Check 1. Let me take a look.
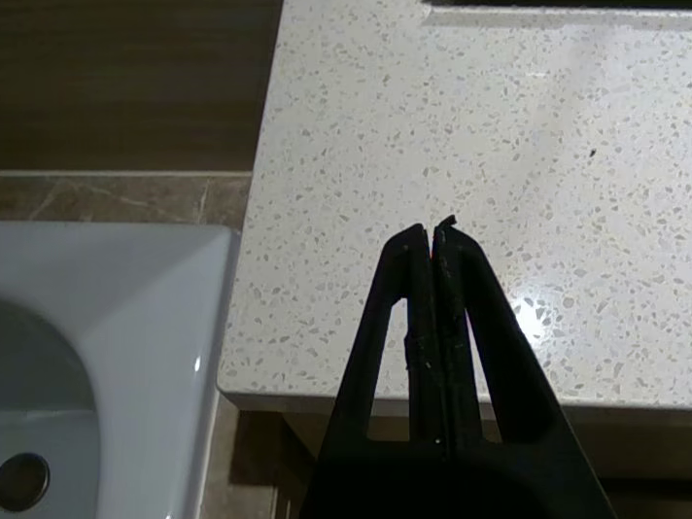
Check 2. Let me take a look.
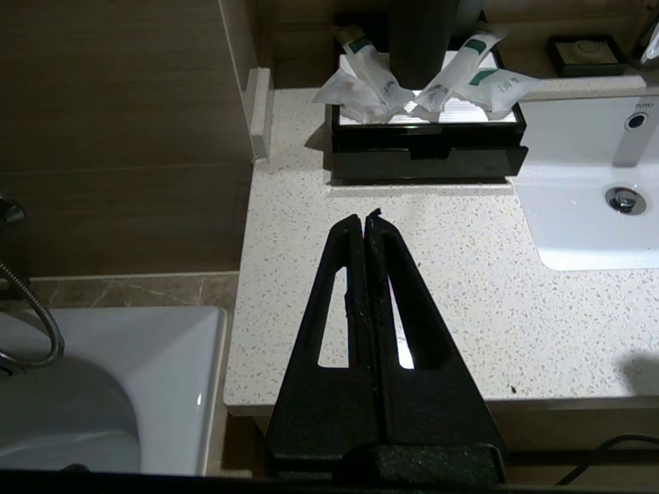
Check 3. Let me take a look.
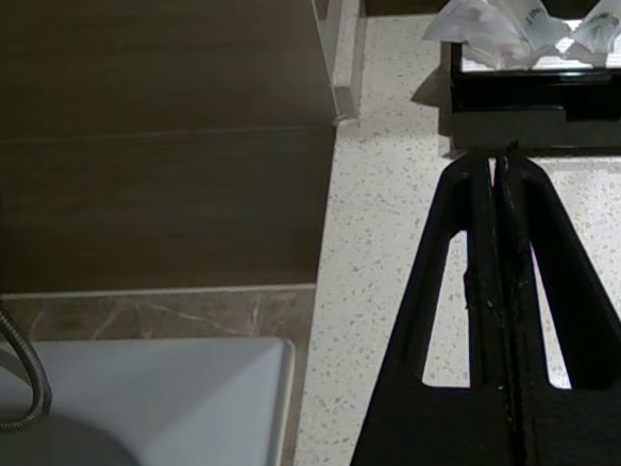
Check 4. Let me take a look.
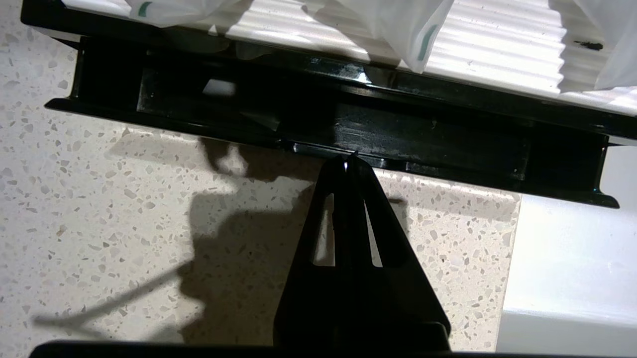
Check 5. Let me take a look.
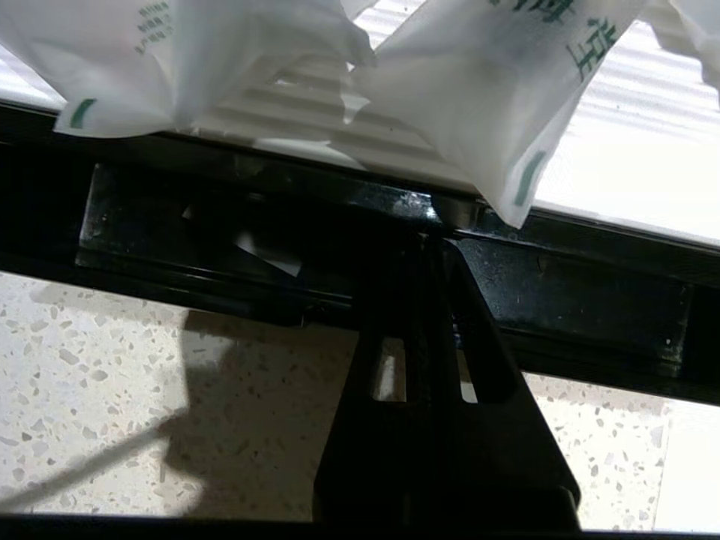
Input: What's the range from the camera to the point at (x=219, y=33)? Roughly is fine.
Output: 90mm
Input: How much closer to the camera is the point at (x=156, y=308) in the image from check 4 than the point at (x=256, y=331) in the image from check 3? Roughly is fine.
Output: 628mm
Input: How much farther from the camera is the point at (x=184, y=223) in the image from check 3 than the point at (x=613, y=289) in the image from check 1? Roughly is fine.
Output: 446mm
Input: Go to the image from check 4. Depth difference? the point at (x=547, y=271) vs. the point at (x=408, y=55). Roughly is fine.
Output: 224mm
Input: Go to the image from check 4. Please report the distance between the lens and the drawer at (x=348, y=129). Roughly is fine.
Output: 156mm
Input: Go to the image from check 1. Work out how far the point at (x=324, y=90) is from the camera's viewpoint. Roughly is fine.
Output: 382mm
